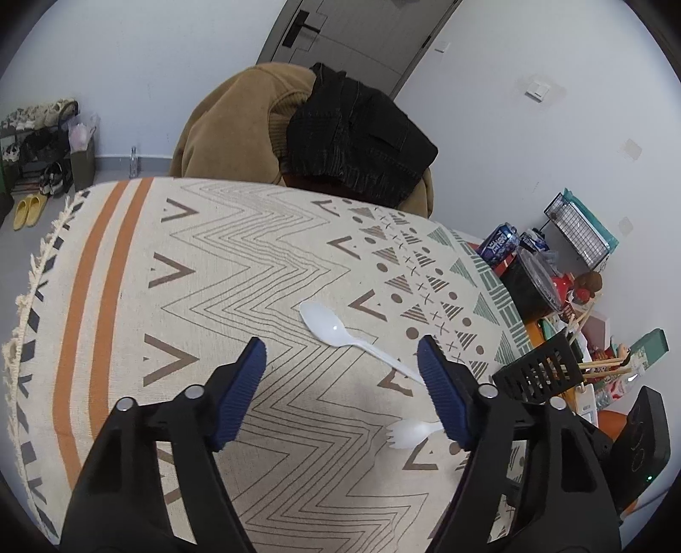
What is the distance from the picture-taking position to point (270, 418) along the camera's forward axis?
0.161m

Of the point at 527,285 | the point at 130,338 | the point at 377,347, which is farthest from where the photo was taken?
the point at 527,285

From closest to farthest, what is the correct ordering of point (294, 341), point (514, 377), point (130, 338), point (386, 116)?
point (130, 338) < point (294, 341) < point (514, 377) < point (386, 116)

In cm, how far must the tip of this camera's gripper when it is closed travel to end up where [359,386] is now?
10.4

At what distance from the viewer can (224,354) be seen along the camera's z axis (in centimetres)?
17.5

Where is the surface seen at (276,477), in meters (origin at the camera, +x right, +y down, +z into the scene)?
(-0.044, 0.141, 0.135)

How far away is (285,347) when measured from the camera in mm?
204

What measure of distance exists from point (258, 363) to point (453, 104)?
4.793ft

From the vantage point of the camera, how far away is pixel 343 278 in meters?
0.286

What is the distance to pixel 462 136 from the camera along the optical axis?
105.1 cm

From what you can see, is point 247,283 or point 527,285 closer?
point 247,283

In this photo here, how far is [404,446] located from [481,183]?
1124mm

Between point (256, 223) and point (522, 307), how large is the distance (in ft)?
1.587

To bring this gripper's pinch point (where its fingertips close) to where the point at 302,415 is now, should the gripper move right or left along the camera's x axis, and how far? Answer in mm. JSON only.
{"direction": "left", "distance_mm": 28}

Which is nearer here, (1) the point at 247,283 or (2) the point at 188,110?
(1) the point at 247,283

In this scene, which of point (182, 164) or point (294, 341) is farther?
point (182, 164)

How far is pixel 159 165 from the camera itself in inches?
47.28

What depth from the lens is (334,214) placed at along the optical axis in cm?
36.7

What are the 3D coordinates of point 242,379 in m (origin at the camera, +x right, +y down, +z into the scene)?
(-0.035, 0.039, 0.084)

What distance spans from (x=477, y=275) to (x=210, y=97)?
1.913ft

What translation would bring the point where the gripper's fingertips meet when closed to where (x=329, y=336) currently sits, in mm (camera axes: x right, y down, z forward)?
(-9, 21, 93)

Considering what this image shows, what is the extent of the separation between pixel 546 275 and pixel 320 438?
56.3 centimetres

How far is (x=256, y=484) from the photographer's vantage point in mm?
125

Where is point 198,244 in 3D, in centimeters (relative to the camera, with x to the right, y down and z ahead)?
(-13.9, -2.7, 22.8)

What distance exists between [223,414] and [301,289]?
187 millimetres

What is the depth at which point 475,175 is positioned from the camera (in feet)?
3.333

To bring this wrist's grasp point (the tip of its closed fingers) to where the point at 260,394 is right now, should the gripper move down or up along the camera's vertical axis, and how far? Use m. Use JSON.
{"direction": "down", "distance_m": 0.054}
